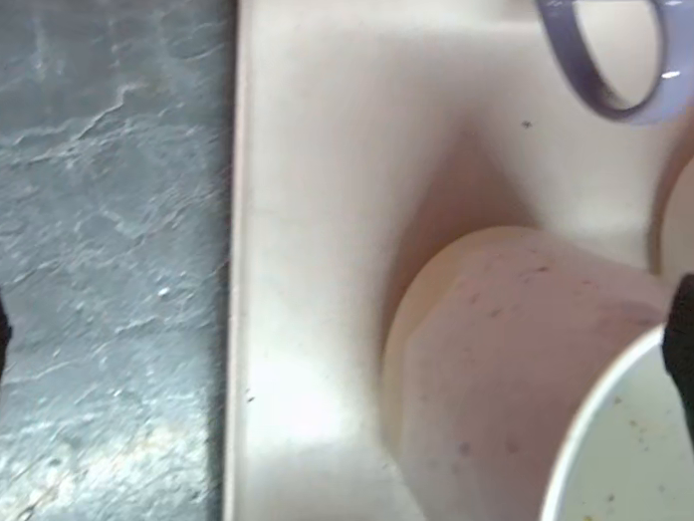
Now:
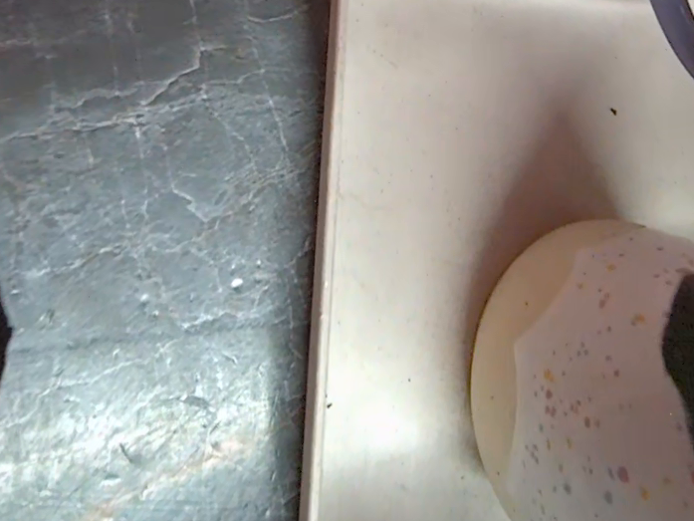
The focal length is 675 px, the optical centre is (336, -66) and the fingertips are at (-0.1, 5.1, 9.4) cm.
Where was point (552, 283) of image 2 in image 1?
[441, 284]
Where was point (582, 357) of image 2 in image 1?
[450, 348]
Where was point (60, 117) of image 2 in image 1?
[1, 153]
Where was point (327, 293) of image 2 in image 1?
[242, 298]
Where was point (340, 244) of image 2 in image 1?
[254, 255]
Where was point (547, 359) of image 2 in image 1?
[426, 351]
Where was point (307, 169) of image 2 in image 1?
[225, 190]
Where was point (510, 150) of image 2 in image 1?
[419, 165]
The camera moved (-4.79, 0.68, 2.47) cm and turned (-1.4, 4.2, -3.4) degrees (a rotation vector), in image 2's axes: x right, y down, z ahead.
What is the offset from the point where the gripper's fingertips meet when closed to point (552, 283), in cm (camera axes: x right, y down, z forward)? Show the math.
Match in image 1: (441, 284)
Lens distortion: small
With the camera's turn undone = (441, 284) rotated by (1.4, -4.2, 3.4) degrees = (370, 265)
Parallax in x = 370 - 552 = -182 px
Pixels from centre = 370 - 336 = 34 px
Depth = (focal length * move right - pixels from centre * move ahead) / parallax = (675 * (-4.79) - 34 * 2.47) / (-182) = (-3233.25 - 83.98) / (-182) = -3317.23 / (-182) = 18.2 cm
Right of the camera: about 5.8 cm
Down from the camera: about 8.8 cm
From the fingertips = (right, down, depth) - fingertips = (5.8, 8.8, 18.2) - (-0.1, 5.1, 9.4) = (5.9, 3.7, 8.8) cm
Is that point where the fingertips would close? no
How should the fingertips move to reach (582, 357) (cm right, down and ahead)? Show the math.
Match in image 1: (450, 348)
Lens distortion: small
With the camera's turn undone = (450, 348) rotated by (1.4, -4.2, 3.4) degrees = (375, 327)
Parallax in x = 375 - 582 = -207 px
Pixels from centre = 375 - 336 = 39 px
Depth = (focal length * move right - pixels from centre * move ahead) / parallax = (675 * (-4.79) - 39 * 2.47) / (-207) = (-3233.25 - 96.33) / (-207) = -3329.58 / (-207) = 16.1 cm
Right of the camera: about 5.9 cm
Down from the camera: about 9.5 cm
From the fingertips = (right, down, depth) - fingertips = (5.9, 9.5, 16.1) - (-0.1, 5.1, 9.4) = (6.0, 4.4, 6.7) cm
Is that point where the fingertips would close? no
